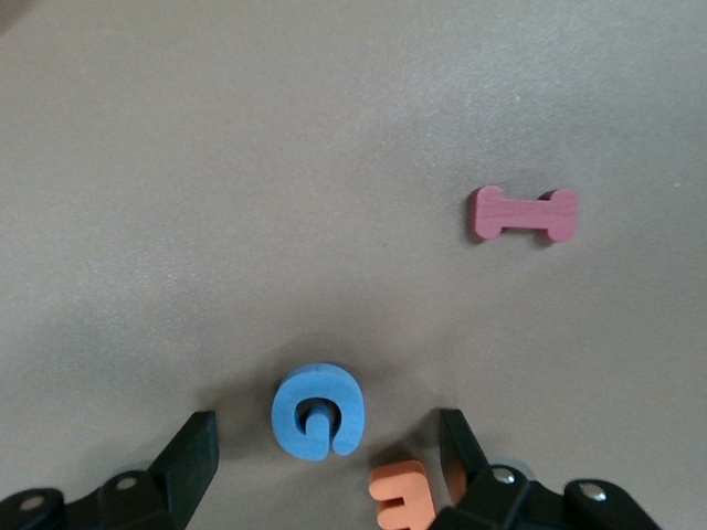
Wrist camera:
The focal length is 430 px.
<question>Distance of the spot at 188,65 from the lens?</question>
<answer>141 millimeters</answer>
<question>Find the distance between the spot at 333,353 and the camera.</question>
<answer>149 millimeters</answer>
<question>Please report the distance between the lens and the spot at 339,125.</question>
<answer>142 millimeters</answer>
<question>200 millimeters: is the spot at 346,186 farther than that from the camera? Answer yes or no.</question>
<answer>No</answer>
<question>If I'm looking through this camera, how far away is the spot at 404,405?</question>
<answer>151 millimeters</answer>
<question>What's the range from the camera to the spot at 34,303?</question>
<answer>149 millimeters</answer>
